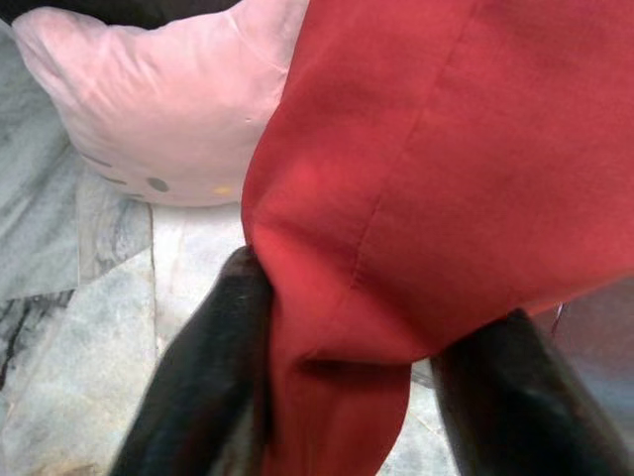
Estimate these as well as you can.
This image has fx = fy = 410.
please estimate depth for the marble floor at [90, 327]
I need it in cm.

69.5 centimeters.

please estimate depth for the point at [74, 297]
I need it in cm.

70.9 centimeters.

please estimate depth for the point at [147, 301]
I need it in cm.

70.1 centimeters.

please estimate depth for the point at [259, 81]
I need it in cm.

49.5 centimeters.

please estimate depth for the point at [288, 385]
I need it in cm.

6.3 centimeters.

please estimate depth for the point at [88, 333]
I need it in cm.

69.3 centimeters.

